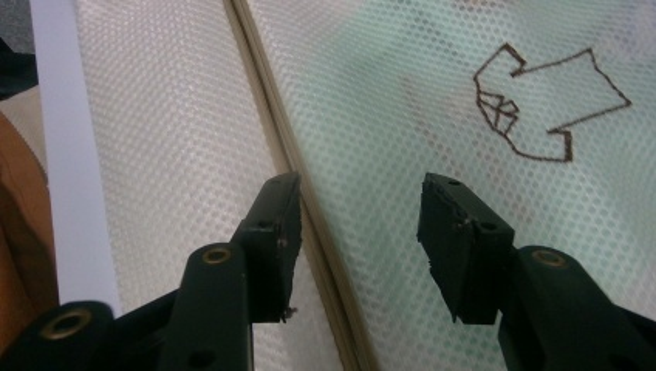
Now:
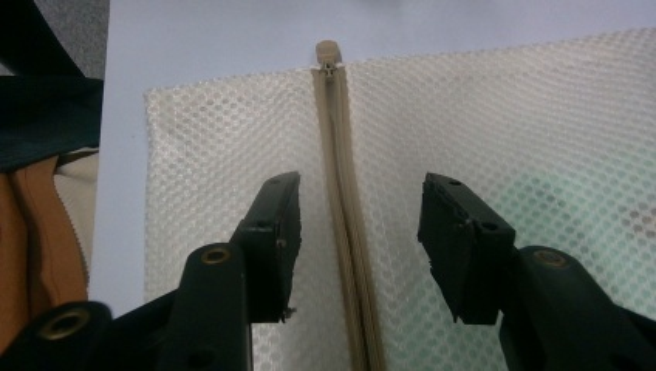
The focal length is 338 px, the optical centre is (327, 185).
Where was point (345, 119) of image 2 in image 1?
out of view
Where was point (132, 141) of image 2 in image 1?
[60, 19]
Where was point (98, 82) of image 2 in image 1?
[30, 56]
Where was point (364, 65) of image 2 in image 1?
out of view
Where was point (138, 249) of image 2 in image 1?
[80, 95]
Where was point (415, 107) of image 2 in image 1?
out of view
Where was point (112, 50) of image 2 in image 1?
out of view
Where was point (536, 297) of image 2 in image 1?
on the gripper
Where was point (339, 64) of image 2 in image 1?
out of view
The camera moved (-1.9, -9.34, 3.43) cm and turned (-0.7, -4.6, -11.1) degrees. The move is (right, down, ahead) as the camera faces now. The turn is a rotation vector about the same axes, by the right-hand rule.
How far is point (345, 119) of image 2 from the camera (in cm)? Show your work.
Same point in image 1: out of view, so can't triangulate
Depth by eye ≈ 15.0 cm
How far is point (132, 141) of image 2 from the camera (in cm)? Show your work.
Same point in image 1: (60, 19)
Lens distortion: small
With the camera's turn undone = (60, 19) rotated by (0.7, 4.6, 11.1) degrees = (134, -21)
Parallax in y = -21 - 141 = -162 px
Pixels from centre = -21 - 185 = -206 px
Depth = (focal length × move down - pixels from centre × move ahead) / parallax = (338 × (-9.34) - (-206) × 3.43) / (-162) = (-3156.92 - (-706.58)) / (-162) = -2450.34 / (-162) = 15.1 cm
